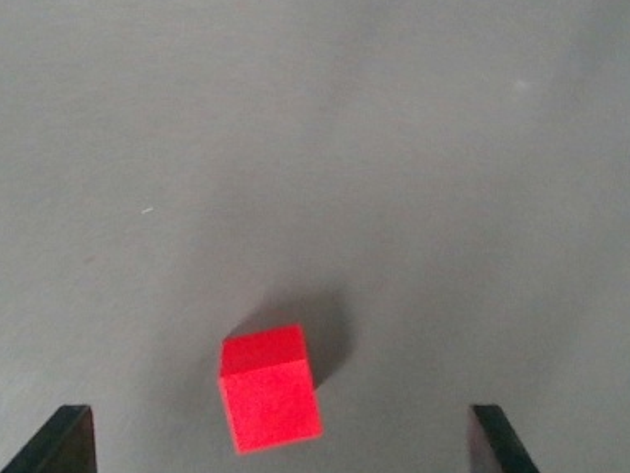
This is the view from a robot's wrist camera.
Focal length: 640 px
* **the cube at (x=272, y=391) camera distance:** 24 cm
* **point (x=466, y=107) z distance from camera:** 26 cm
* **lens-to-point (x=194, y=166) distance:** 26 cm
* **viewer distance to point (x=186, y=173):** 26 cm
